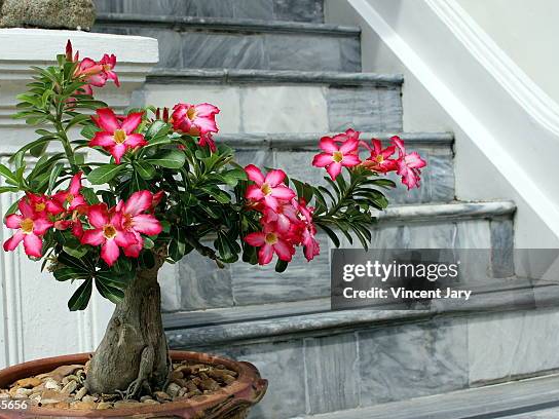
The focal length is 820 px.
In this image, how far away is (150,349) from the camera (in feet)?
3.68

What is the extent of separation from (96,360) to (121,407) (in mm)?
106

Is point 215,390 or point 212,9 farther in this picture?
point 212,9

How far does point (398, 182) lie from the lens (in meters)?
2.09

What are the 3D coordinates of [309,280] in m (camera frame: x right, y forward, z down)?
(0.07, 1.88, 0.16)

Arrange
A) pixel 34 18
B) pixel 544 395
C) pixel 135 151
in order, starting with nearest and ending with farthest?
1. pixel 135 151
2. pixel 34 18
3. pixel 544 395

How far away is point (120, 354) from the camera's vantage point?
3.67 ft

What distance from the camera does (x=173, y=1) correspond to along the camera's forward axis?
9.05 feet

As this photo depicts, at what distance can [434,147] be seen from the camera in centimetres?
224

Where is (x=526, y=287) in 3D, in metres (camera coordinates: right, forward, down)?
(0.56, 1.87, 0.18)

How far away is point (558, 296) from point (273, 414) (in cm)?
70

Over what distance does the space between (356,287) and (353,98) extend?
2.44ft

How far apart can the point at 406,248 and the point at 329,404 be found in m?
0.47

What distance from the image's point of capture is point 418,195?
2.16m

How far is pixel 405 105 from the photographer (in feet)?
8.07

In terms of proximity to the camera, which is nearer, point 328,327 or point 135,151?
point 135,151

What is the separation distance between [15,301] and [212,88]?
0.98m

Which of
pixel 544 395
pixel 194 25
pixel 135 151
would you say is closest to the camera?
pixel 135 151

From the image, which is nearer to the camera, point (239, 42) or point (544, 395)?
point (544, 395)

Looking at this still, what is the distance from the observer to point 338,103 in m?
2.35

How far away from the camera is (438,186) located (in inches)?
86.8

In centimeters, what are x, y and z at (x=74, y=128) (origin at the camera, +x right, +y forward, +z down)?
(-35, 137, -14)

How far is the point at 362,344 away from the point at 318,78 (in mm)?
919
